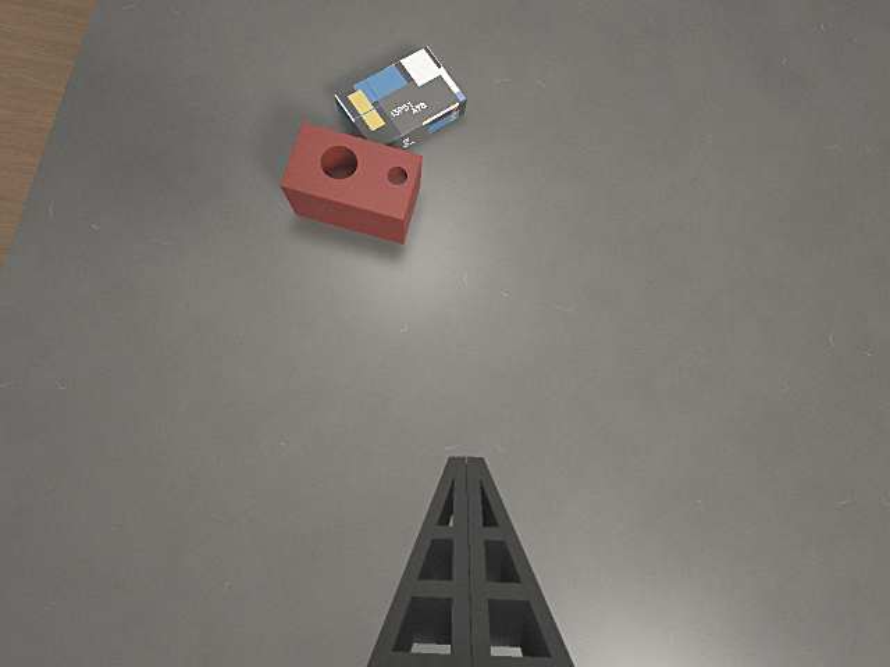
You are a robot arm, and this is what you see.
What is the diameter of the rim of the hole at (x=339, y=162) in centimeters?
2.2 centimeters
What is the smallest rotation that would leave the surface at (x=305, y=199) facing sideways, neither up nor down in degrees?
1°
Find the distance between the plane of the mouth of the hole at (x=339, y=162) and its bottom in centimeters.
2.1 centimeters
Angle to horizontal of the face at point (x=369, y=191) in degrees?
0°
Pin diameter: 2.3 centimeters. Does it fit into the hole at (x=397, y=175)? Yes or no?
no
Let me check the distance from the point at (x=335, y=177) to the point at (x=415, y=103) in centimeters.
7.8 centimeters
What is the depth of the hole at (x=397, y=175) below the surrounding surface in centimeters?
0.8 centimeters
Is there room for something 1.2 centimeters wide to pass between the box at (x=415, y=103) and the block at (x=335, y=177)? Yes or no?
no
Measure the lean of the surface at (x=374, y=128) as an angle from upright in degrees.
90°
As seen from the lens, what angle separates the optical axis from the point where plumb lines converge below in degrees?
11°
